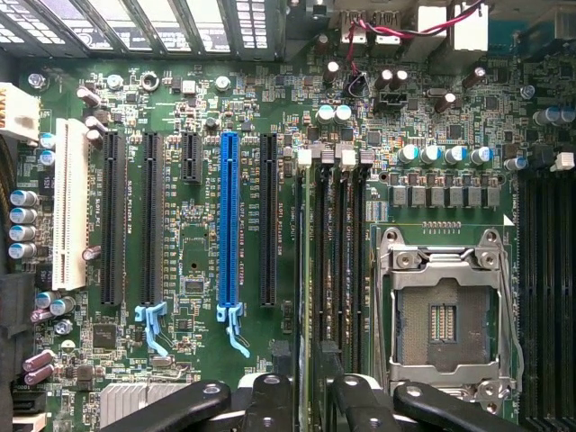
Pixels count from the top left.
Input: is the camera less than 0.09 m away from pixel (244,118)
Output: no
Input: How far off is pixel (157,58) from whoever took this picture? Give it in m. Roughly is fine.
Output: 0.19 m
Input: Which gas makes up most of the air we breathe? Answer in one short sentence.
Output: Nitrogen makes up most of the air we breathe.
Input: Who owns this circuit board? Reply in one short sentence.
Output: I can't tell from the photo who owns the board.
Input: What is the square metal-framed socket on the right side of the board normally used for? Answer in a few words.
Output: Holding a computer's processor
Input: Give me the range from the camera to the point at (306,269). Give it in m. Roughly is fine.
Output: 0.17 m
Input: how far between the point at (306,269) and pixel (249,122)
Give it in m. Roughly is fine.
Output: 0.09 m
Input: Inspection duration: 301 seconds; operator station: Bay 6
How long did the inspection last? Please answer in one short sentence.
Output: The inspection lasted 301 seconds.
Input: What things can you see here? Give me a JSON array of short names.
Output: ["green circuit board", "expansion slots", "memory slots", "processor socket", "capacitors", "silver heatsink", "red and black wires", "black gripper fingers"]
